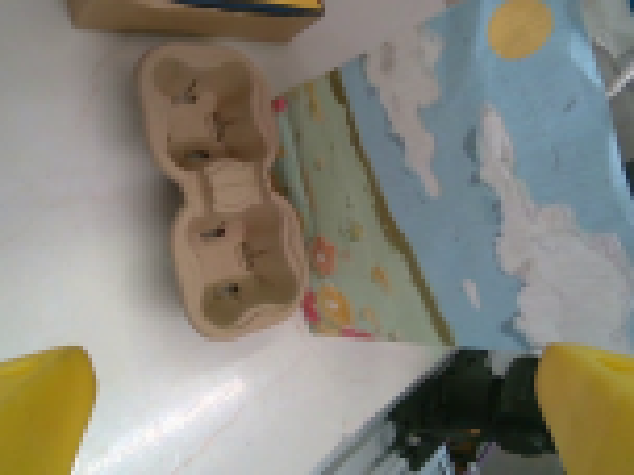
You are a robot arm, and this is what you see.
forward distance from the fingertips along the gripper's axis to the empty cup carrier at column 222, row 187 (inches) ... 9
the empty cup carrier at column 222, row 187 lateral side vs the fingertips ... left
